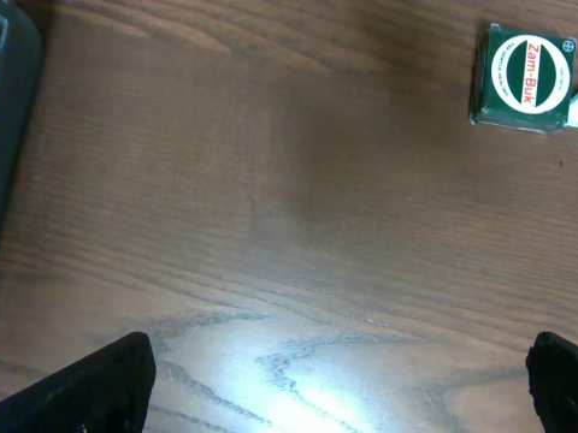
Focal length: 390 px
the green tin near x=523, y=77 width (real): 0.06 m
